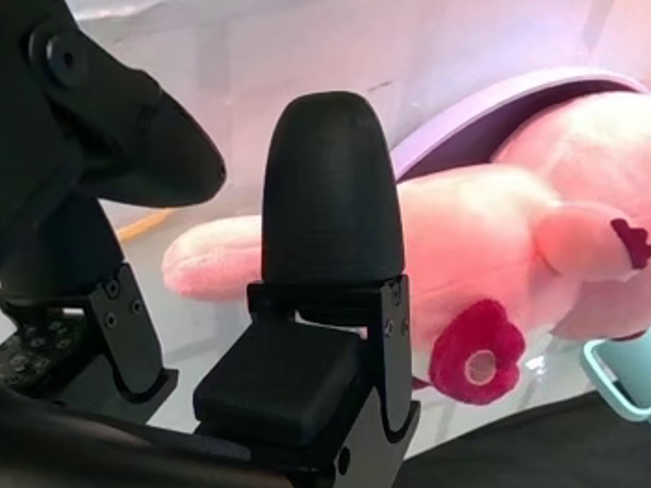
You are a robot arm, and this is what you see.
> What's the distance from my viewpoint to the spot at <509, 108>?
The camera is separated from the spot at <509, 108> by 32.8 cm.
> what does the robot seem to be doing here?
It seems to be reaching for the pink plush toy with its black gripper.
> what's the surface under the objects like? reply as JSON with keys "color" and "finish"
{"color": "whitish", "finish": "shiny"}
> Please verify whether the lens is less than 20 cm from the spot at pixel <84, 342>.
Yes
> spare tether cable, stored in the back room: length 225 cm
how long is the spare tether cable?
The spare tether cable is 225 cm long.
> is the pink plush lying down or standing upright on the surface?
lying down
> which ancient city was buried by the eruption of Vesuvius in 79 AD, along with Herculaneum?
Pompeii
